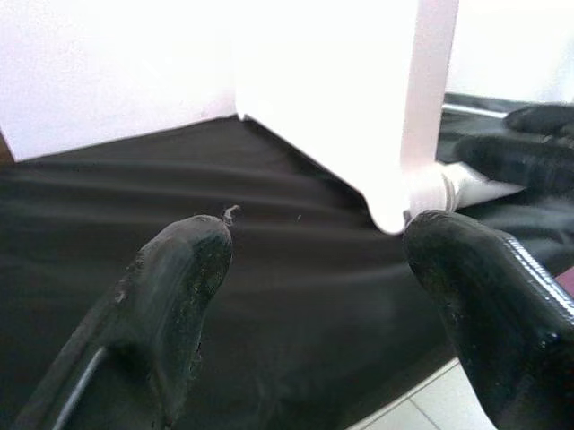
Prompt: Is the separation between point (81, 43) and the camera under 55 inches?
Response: Yes.

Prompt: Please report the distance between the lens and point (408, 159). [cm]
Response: About 28.2 centimeters.

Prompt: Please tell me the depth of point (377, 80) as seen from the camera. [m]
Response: About 0.290 meters.

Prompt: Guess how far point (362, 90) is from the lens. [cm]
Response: About 31.1 centimeters.

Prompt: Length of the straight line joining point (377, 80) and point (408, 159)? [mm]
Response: About 68 millimeters.

